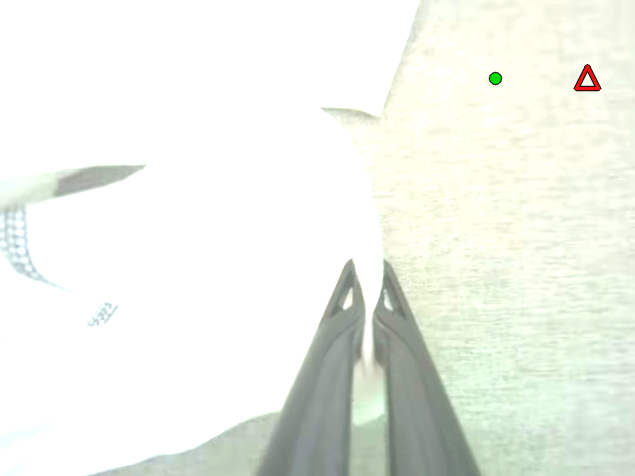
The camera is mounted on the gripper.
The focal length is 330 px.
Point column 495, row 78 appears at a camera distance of 14.1 centimetres.
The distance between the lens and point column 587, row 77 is 13.3 centimetres.
